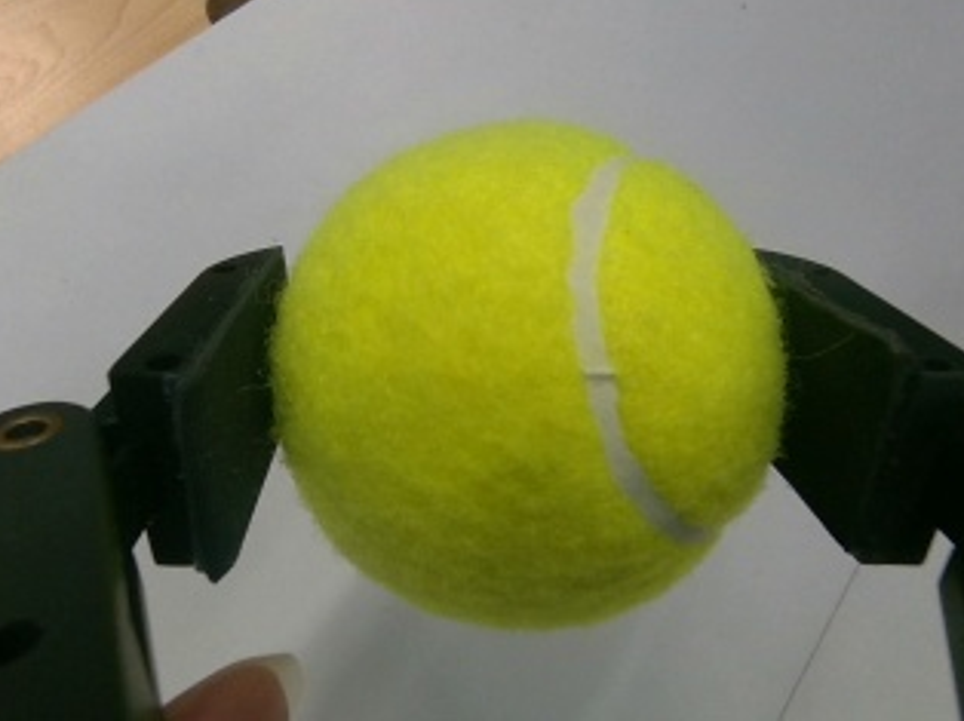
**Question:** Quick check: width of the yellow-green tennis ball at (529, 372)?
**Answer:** 68mm

